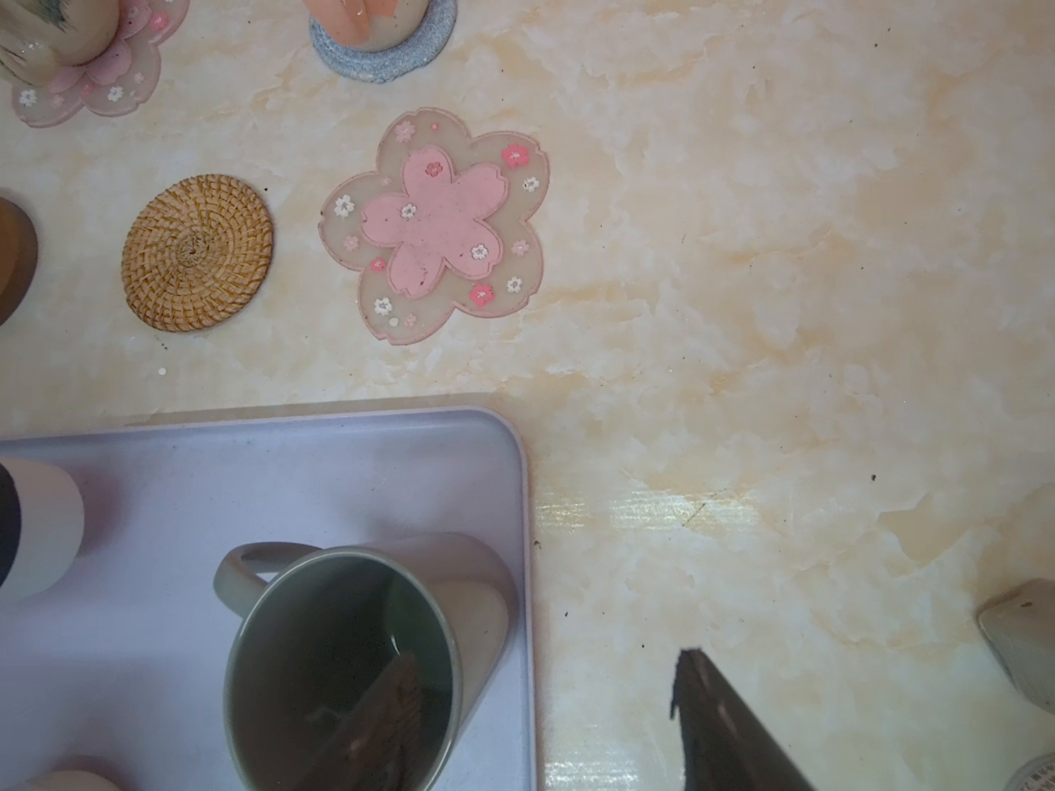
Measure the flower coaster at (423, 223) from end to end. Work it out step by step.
Actual size ≈ 14.8 cm
Edge pixels: (329, 252), (547, 186)
Size in pixels = sqrt((547 - 329)^2 + (252 - 186)^2) = 228 px
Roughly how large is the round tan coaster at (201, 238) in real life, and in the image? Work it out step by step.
Actual size ≈ 10.7 cm
Edge pixels: (197, 176), (197, 329)
Size in pixels = 329 - 176 = 153 px
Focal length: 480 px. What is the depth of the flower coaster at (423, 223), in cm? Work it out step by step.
Depth = focal length * actual size / size in pixels = 480 * 14.8 / 228 = 31.2 cm
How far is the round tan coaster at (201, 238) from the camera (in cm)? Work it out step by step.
Depth = focal length * actual size / size in pixels = 480 * 10.7 / 153 = 33.6 cm
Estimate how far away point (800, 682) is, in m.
0.240
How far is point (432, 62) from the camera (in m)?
0.335
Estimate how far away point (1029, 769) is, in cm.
22.1
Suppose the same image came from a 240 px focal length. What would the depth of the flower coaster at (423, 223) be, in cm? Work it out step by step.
Depth = focal length * actual size / size in pixels = 240 * 14.8 / 228 = 15.6 cm
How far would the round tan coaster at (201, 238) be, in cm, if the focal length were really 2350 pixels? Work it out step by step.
Depth = focal length * actual size / size in pixels = 2350 * 10.7 / 153 = 164.3 cm
